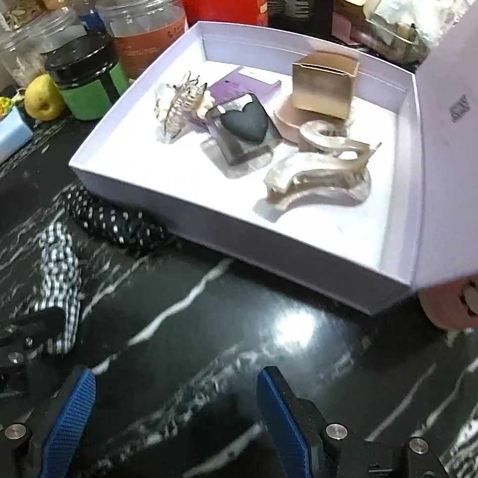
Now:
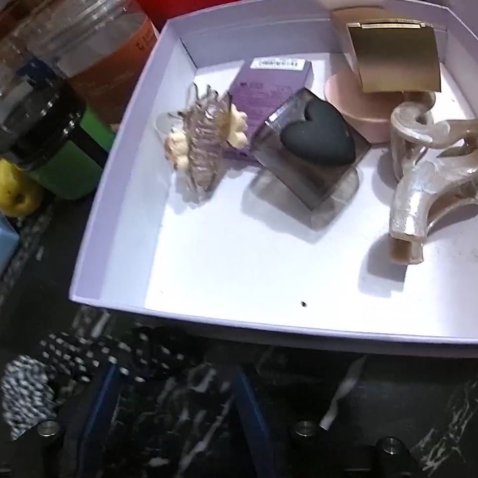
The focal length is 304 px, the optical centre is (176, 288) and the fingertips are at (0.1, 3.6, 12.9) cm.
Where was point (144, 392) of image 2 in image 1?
[86, 247]
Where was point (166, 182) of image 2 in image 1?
[149, 125]
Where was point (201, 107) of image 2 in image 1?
[188, 87]
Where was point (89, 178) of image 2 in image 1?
[99, 109]
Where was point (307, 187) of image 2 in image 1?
[229, 151]
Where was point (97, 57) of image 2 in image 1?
[139, 31]
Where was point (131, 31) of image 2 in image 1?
[169, 20]
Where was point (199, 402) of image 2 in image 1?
[118, 259]
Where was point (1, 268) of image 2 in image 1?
[10, 152]
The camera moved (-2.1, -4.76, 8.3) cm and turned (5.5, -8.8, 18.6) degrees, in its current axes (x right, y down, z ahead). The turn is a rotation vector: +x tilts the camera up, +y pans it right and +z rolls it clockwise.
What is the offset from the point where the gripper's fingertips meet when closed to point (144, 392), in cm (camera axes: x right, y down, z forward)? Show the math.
Same point in image 1: (86, 247)
Lens distortion: small
Without the rotation = (86, 247) rotated by (-5.5, 8.8, -18.6) degrees = (131, 299)
Parallax in y = 299 - 392 = -93 px
Pixels from centre = 299 - 288 = 11 px
Depth = (focal length * move down - pixels from centre * move ahead) / parallax = (304 * (-4.76) - 11 * 8.3) / (-93) = (-1447.04 - 91.3) / (-93) = -1538.34 / (-93) = 16.5 cm
Right of the camera: about -1.8 cm
Down from the camera: about 5.9 cm
From the fingertips = (right, down, depth) - fingertips = (-1.8, 5.9, 16.5) - (0.1, 3.6, 12.9) = (-1.9, 2.3, 3.6) cm
If I closed now, would that point be between the fingertips? no
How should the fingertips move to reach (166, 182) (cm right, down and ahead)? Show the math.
Same point in image 1: (149, 125)
Lens distortion: too large to triangulate
Depth: about 17.4 cm
Right of the camera: about -0.6 cm
Down from the camera: about -6.3 cm
From the fingertips = (right, down, depth) - fingertips = (-0.6, -6.3, 17.4) - (0.1, 3.6, 12.9) = (-0.7, -9.9, 4.5) cm
If I closed now, would that point be between the fingertips? no
